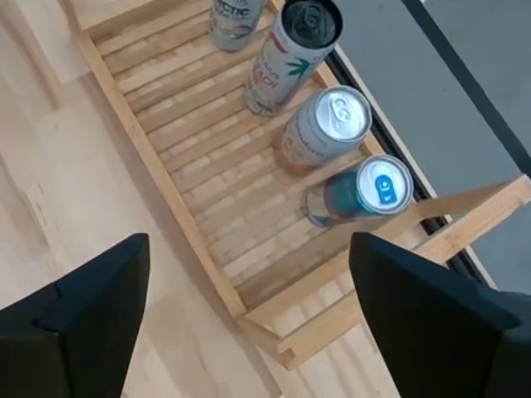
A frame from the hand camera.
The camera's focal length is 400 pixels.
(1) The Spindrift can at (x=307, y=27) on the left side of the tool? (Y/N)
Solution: N
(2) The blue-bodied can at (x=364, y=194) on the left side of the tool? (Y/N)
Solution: N
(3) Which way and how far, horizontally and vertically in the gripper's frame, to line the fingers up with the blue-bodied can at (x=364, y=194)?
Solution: Go 11.3 centimeters to the right and 7.5 centimeters down.
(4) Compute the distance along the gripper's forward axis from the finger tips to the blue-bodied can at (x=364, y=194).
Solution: I'd say 21.8 centimeters.
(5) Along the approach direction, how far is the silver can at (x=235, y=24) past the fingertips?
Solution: About 37.5 centimeters, forward only.
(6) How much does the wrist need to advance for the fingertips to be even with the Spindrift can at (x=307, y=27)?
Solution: Still 27.0 centimeters.
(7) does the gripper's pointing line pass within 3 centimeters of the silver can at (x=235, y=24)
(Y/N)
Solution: N
